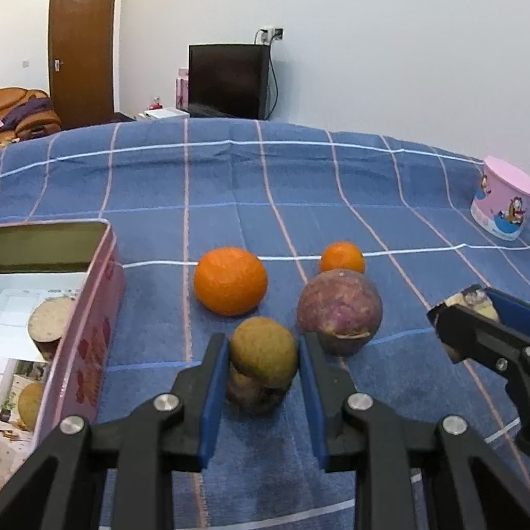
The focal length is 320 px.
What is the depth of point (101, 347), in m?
0.152
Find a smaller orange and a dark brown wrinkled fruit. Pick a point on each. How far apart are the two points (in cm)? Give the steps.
Smaller orange: at (339, 255), depth ≈ 21.9 cm
Dark brown wrinkled fruit: at (339, 304), depth ≈ 16.0 cm
Difference in the image plane ≈ 3.0 cm
Depth difference = 21.9 − 16.0 = 5.9 cm
Straight-line distance = √(difference in the image plane² + depth difference²) = √(3.0² + 5.9²) = 6.6 cm
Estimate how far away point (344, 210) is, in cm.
33.0
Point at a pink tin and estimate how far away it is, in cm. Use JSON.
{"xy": [508, 193], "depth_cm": 30.0}
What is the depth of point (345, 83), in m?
1.186
